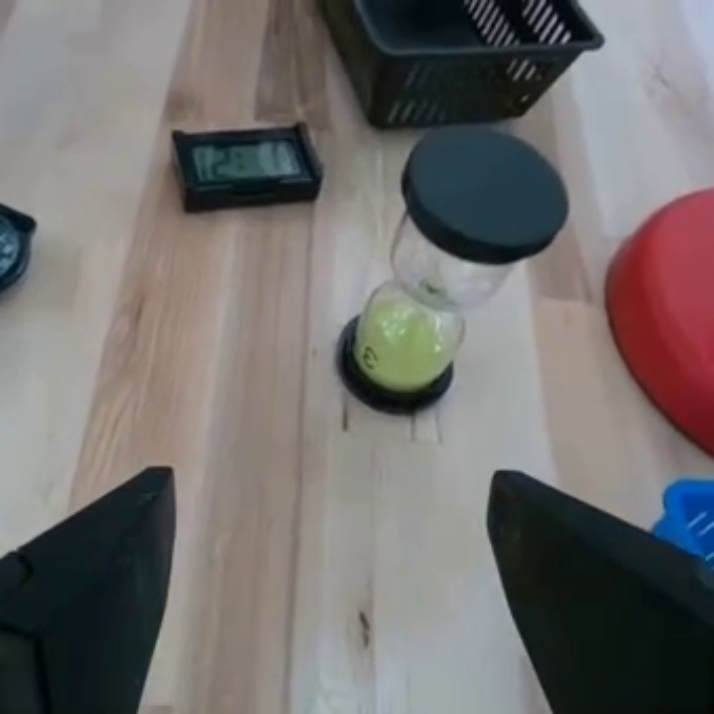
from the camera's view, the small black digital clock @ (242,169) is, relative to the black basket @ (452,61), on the left.
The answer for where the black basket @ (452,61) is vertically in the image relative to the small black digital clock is up.
